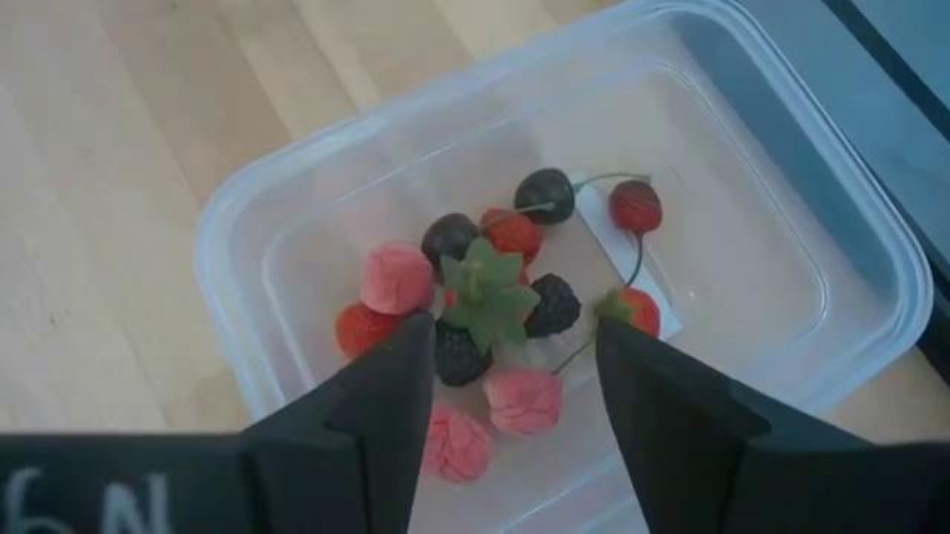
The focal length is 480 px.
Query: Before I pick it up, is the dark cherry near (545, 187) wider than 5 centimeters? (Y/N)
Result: N
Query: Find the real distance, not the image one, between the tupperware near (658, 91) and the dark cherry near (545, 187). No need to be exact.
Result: 9 centimeters
